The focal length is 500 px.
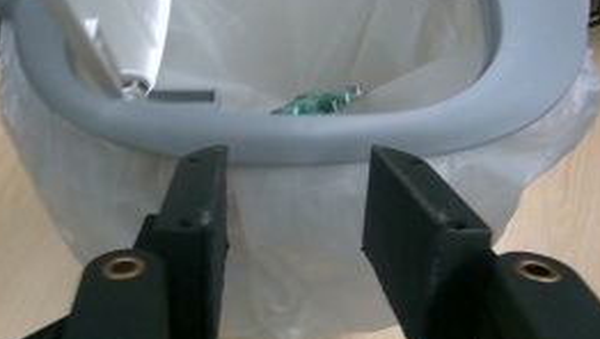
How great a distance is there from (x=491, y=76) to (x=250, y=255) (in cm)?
10.2

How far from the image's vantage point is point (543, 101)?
16.6 centimetres

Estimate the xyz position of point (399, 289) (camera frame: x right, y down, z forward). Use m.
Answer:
(0.017, 0.021, 0.090)

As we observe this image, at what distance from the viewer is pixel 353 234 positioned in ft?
0.555

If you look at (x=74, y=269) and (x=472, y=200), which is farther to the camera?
(x=74, y=269)

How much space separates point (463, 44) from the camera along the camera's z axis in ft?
0.695

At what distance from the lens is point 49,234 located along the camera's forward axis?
1.246 ft

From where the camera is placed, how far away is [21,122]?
167 mm

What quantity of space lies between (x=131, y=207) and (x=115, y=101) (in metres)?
0.040

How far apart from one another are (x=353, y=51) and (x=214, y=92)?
153 millimetres

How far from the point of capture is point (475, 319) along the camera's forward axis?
0.079 metres

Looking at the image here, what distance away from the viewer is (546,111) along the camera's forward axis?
16.6 centimetres

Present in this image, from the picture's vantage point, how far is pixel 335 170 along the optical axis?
6.09 inches

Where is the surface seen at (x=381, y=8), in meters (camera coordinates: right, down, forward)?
(0.043, -0.087, 0.269)

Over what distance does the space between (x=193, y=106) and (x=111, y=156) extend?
0.104 ft

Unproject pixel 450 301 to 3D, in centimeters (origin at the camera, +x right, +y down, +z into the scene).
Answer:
(2.2, 2.0, 7.8)

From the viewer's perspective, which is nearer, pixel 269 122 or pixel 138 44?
pixel 269 122

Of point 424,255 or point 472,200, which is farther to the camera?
point 472,200

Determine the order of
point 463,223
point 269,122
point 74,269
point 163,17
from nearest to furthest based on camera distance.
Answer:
point 463,223, point 269,122, point 163,17, point 74,269

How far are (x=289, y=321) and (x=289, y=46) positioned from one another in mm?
155

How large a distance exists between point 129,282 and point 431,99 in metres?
0.180

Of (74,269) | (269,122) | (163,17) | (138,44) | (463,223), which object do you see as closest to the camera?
(463,223)

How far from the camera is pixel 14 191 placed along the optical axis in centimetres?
39.6
